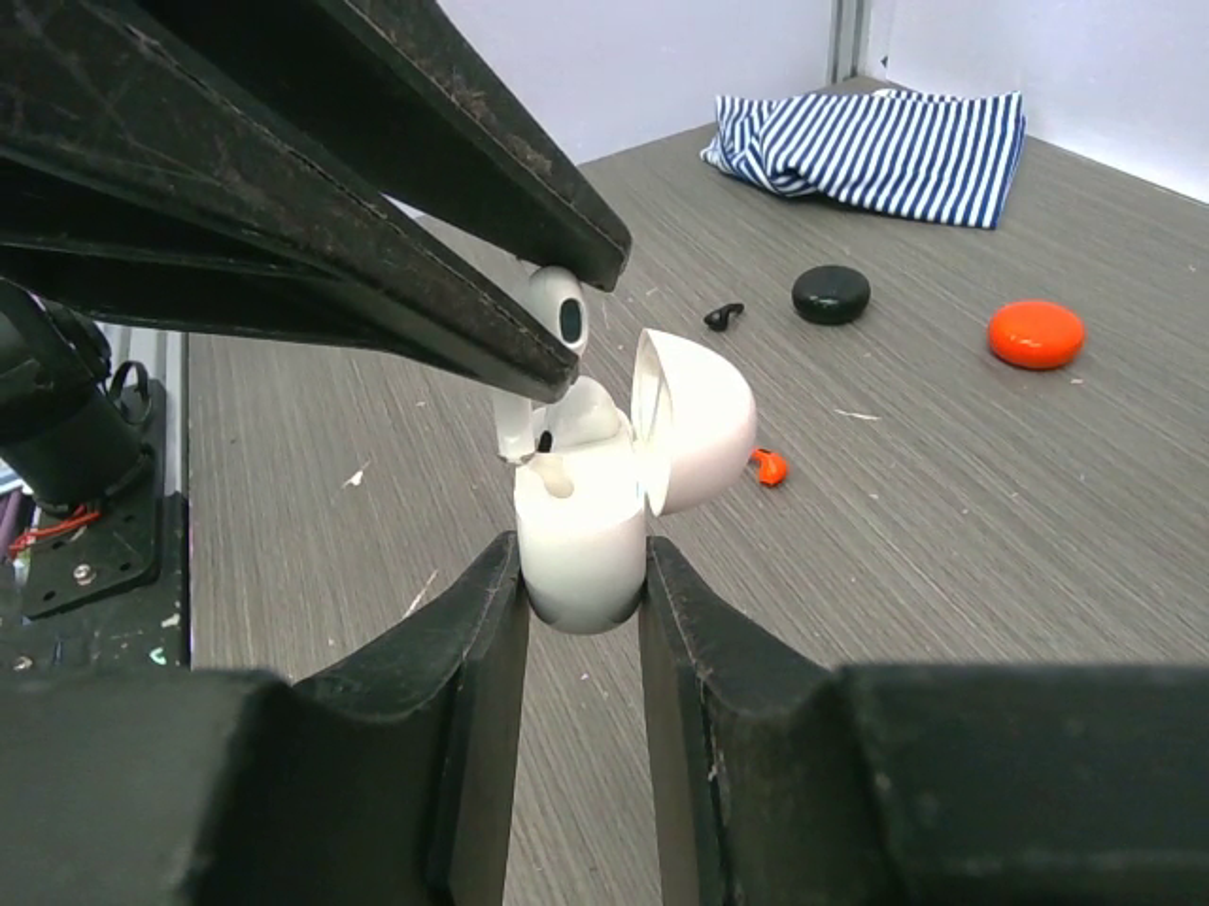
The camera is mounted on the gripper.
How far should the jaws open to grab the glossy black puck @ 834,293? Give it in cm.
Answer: Roughly 4.8 centimeters.
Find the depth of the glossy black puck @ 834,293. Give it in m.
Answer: Roughly 0.470 meters.
